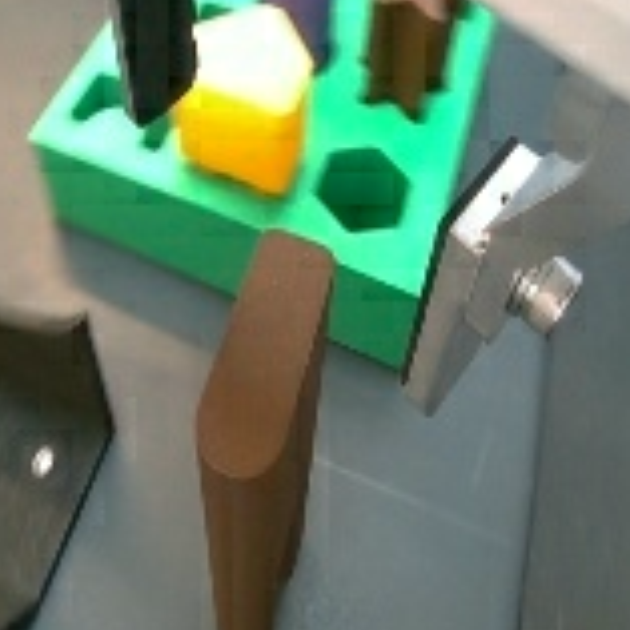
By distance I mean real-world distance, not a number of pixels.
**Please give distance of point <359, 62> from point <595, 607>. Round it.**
Around 26 cm.

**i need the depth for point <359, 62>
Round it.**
Around 39 cm.

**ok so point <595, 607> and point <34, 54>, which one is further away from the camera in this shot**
Point <34, 54>.

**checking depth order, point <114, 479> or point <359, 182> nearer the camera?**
Point <114, 479>.

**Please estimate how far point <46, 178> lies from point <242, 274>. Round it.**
Around 13 cm.

